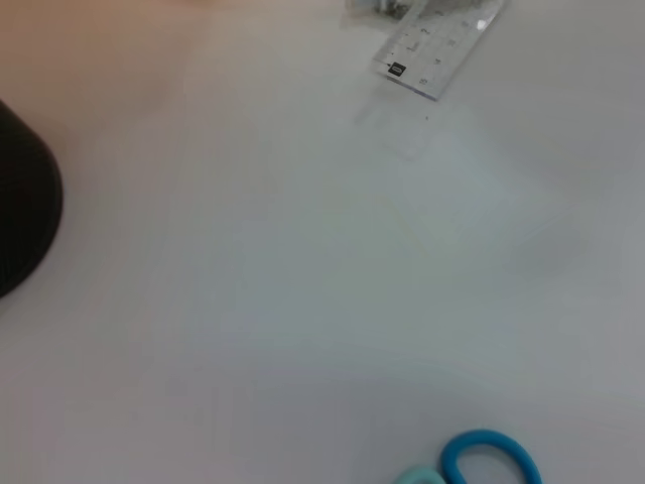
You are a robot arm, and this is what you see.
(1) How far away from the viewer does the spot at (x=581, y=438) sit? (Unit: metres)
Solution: 0.201
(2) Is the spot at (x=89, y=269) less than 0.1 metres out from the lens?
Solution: No
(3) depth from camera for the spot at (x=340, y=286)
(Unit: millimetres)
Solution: 216
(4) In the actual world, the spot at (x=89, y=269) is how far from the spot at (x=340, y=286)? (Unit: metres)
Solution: 0.089
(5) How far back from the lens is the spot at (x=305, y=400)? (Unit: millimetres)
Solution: 206
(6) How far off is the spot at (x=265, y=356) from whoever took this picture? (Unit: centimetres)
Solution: 21.1
